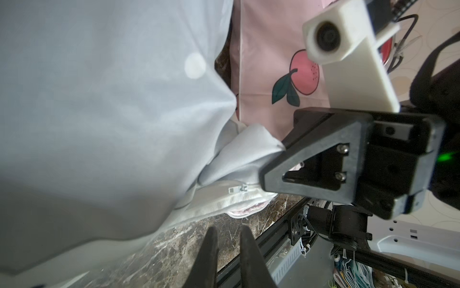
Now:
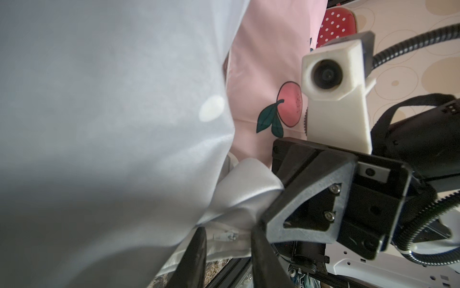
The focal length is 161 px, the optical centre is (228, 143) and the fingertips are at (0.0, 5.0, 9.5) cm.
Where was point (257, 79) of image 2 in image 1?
[268, 53]
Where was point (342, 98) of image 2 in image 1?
[347, 56]
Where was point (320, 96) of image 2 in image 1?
[325, 59]
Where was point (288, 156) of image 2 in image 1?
[299, 123]
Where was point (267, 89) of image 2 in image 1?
[278, 61]
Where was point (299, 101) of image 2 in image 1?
[314, 68]
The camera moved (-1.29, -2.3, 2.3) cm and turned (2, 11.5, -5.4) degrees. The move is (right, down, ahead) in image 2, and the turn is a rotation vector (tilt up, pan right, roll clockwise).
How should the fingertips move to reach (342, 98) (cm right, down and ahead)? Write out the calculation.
In image 1: (347, 56)
Lens distortion: small
With the camera's turn undone = (347, 56) rotated by (-2, -11.5, 5.4) degrees = (308, 81)
Disparity in x = 308 - 342 = -34 px
Pixels from centre = 308 - 228 = 80 px
Depth = (focal length * move right - pixels from centre * move ahead) / disparity = (161 * (-1.29) - 80 * 2.3) / (-34) = (-207.69 - 184) / (-34) = -391.69 / (-34) = 11.5 cm
Right of the camera: about 8.2 cm
Down from the camera: about -3.0 cm
Offset = (right, down, depth) - fingertips = (8.2, -3.0, 11.5) - (0.0, 5.0, 9.5) = (8.2, -8.0, 2.0) cm
If I closed now, would that point be between the fingertips? no
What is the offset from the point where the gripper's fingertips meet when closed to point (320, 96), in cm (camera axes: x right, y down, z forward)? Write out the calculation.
In image 1: (325, 59)
Lens distortion: small
With the camera's turn undone = (325, 59) rotated by (-2, -11.5, 5.4) degrees = (290, 80)
Disparity in x = 290 - 320 = -30 px
Pixels from centre = 290 - 228 = 62 px
Depth = (focal length * move right - pixels from centre * move ahead) / disparity = (161 * (-1.29) - 62 * 2.3) / (-30) = (-207.69 - 142.6) / (-30) = -350.29 / (-30) = 11.7 cm
Right of the camera: about 6.7 cm
Down from the camera: about -3.2 cm
Offset = (right, down, depth) - fingertips = (6.7, -3.2, 11.7) - (0.0, 5.0, 9.5) = (6.7, -8.2, 2.2) cm
If I closed now, would that point be between the fingertips? no
